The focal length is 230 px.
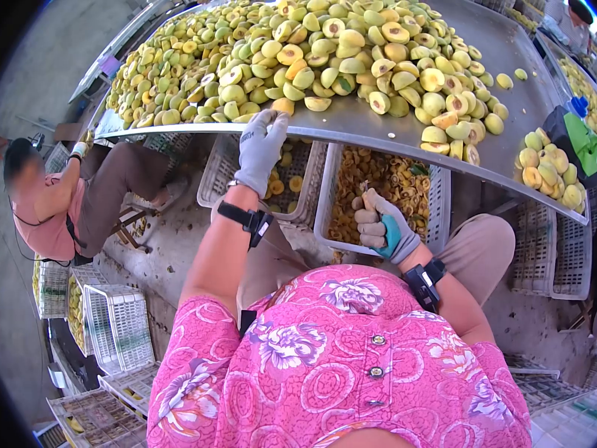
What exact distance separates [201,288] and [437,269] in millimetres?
382

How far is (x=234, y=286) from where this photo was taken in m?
0.359

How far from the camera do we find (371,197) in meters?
0.405

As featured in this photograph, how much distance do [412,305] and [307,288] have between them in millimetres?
164

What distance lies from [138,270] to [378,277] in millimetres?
1323

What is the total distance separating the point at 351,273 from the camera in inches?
13.65

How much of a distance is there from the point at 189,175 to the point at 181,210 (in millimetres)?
195

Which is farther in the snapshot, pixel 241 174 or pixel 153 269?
pixel 153 269

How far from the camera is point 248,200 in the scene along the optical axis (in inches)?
14.51

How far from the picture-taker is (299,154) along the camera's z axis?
95.8cm

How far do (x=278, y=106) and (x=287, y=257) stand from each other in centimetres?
36.8

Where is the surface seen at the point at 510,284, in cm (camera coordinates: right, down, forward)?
(94.5, 27.2, 66.8)

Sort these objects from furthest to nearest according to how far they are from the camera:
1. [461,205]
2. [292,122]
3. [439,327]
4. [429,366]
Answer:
[461,205] > [292,122] > [439,327] > [429,366]

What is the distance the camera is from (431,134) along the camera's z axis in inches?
15.59

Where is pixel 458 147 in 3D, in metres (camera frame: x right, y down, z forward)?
(0.323, -0.161, 0.369)

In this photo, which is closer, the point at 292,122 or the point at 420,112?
the point at 420,112

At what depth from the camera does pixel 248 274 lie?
0.476 metres

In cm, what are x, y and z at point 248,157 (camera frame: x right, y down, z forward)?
(-8.5, -11.3, 37.2)

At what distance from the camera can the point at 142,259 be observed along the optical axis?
1084 millimetres

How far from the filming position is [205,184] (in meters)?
0.734

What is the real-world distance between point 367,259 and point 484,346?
0.627m

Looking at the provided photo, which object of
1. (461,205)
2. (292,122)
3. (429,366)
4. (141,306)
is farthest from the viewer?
(141,306)

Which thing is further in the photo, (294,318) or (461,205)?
(461,205)
